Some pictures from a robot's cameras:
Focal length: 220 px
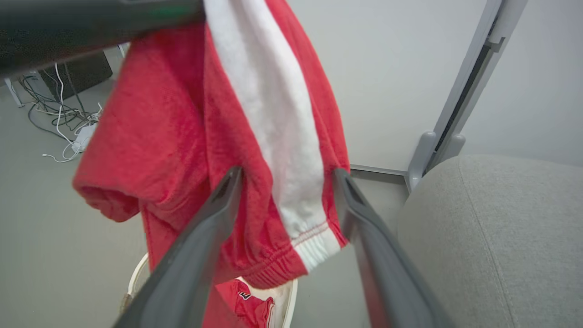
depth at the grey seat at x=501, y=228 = 27.0 centimeters
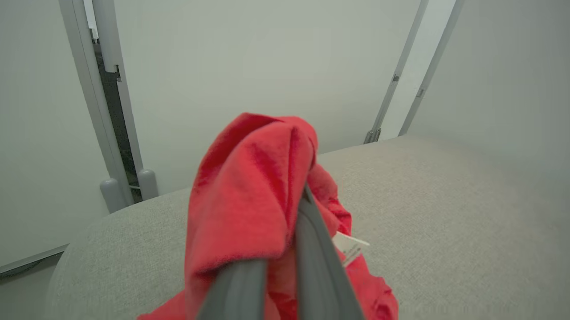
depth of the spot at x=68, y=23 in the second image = 34.3 centimeters
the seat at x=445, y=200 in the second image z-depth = 40.5 centimeters
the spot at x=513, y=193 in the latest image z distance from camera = 48.3 centimeters
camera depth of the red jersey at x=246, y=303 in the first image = 45.6 centimeters
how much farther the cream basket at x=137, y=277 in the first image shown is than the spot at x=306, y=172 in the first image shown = 30.3 centimeters
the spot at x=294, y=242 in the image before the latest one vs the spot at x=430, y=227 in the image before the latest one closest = the spot at x=294, y=242 in the image before the latest one
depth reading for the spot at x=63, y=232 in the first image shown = 66.2 centimeters
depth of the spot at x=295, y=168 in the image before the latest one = 9.5 centimeters
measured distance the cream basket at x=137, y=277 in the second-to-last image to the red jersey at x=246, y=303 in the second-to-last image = 21.4 centimeters
